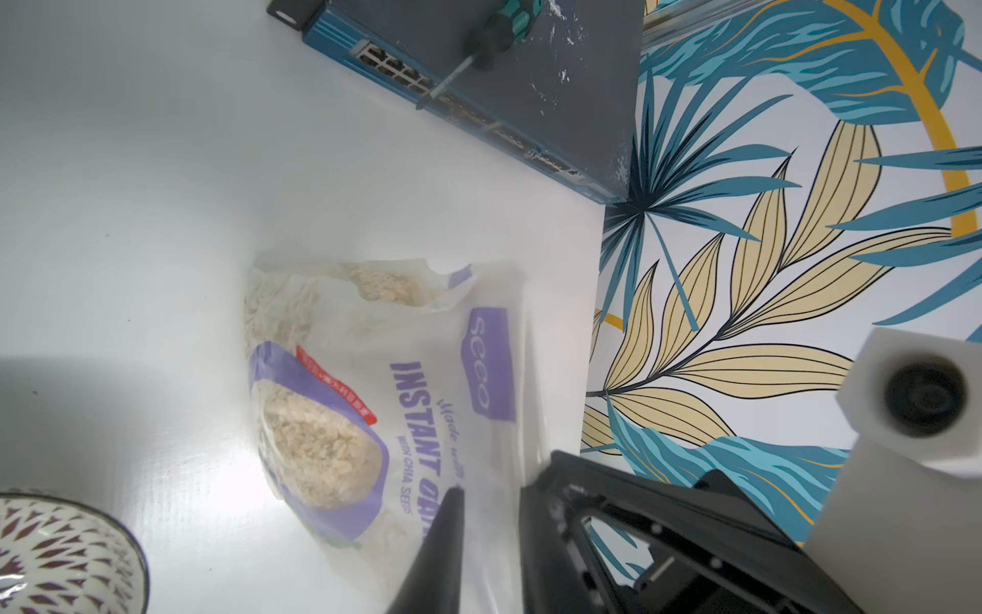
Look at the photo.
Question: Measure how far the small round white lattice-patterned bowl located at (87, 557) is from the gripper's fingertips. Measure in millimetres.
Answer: About 198 mm.

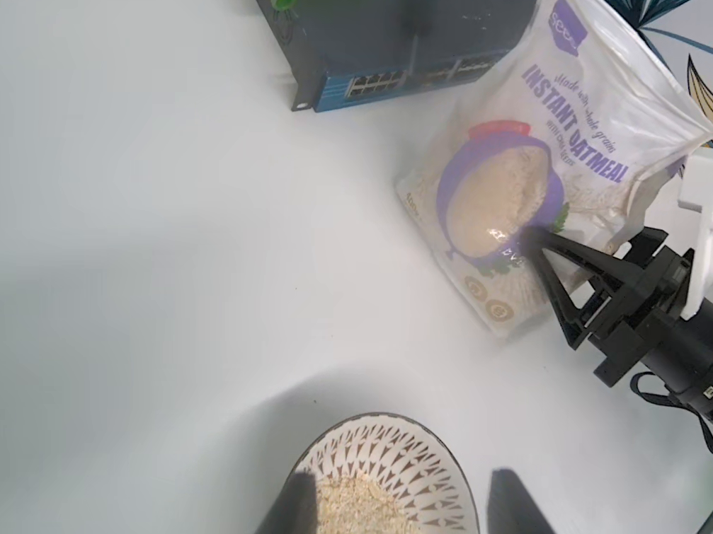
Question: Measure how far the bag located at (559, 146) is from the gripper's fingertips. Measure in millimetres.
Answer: About 253 mm.

